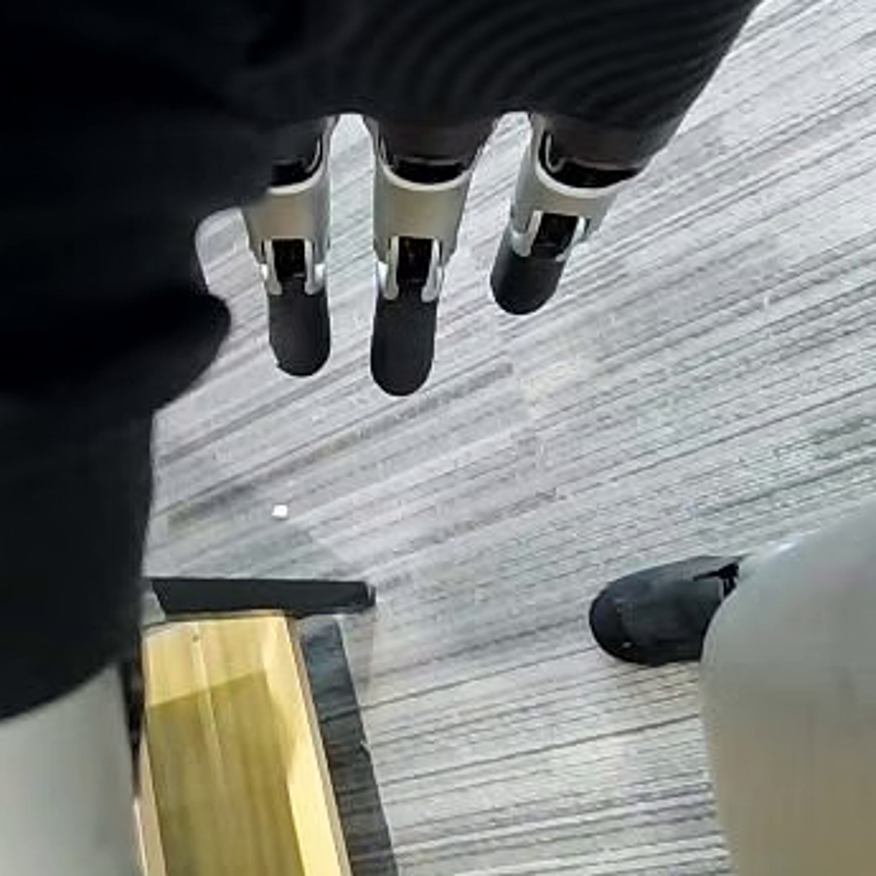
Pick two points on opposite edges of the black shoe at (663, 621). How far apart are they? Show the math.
Actual size ≈ 6.5 cm
Edges: (663, 567), (663, 663)
Size in the image = 663 - 567 = 96 px
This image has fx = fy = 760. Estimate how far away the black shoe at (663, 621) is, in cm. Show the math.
Distance from the camera = focal length * actual size / size in the image = 760 * 6.5 / 96 = 51.5 cm
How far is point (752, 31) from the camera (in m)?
0.575
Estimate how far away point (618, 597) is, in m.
0.538
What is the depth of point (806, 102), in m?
0.547
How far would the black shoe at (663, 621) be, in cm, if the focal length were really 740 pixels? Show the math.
Distance from the camera = focal length * actual size / size in the image = 740 * 6.5 / 96 = 50.1 cm
